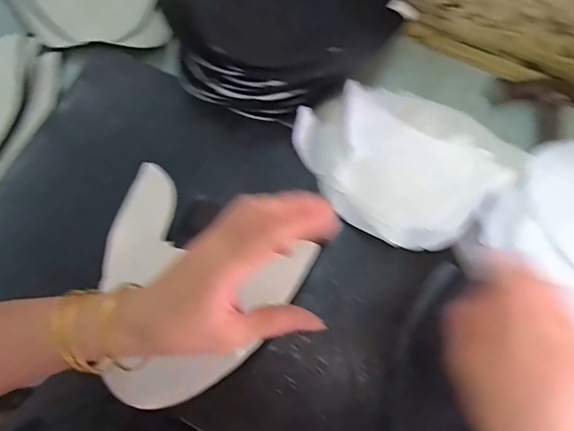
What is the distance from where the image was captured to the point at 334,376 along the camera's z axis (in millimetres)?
359

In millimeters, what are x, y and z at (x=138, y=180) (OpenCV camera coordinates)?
(-151, -36, 403)

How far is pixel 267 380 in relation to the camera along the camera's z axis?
35.9 cm

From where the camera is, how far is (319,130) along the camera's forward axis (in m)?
0.409

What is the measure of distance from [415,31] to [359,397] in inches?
16.70

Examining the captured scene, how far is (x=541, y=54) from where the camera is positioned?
1.487ft

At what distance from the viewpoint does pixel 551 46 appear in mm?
440

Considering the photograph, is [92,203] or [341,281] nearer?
[341,281]

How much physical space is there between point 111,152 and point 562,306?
460 millimetres

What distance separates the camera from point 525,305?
22.5 cm

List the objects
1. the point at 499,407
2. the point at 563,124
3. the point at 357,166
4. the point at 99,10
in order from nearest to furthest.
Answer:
the point at 499,407
the point at 357,166
the point at 563,124
the point at 99,10

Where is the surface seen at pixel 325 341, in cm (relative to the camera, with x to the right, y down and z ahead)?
(3.6, 11.7, 36.5)

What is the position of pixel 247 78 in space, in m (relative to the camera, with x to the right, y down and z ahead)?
(-0.037, -0.131, 0.377)

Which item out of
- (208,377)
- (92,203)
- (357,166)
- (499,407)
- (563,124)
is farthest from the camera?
(92,203)

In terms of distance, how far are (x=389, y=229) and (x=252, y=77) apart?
0.196 metres

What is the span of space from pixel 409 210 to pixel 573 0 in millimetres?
264

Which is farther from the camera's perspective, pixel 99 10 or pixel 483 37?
pixel 99 10

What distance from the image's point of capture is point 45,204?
18.67 inches

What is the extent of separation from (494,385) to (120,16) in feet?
2.156

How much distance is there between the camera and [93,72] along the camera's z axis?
454 millimetres

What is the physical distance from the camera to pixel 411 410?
0.348m

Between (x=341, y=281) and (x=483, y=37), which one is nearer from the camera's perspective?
(x=341, y=281)

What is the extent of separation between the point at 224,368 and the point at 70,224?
11.54 inches
